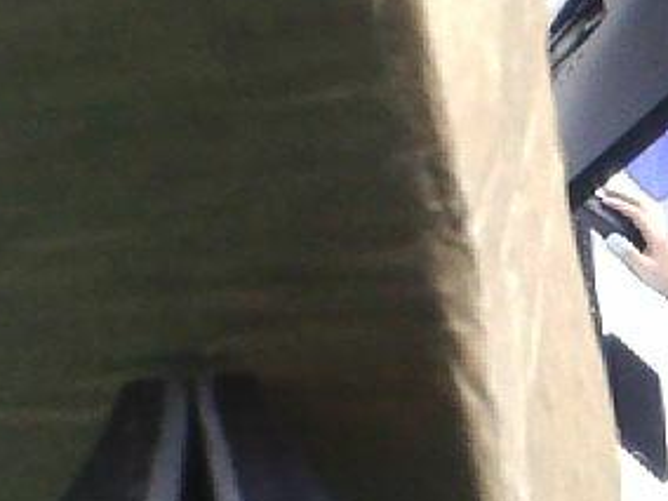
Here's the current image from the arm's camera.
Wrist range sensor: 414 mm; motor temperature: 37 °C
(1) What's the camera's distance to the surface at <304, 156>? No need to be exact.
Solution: roughly 4 inches
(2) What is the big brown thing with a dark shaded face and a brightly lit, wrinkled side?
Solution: It looks like a cardboard box.
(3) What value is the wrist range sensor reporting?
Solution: The wrist range sensor reports 414 mm.
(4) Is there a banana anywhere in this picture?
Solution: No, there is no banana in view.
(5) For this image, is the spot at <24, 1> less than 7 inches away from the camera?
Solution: yes
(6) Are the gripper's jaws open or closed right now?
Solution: They look closed, or nearly so.
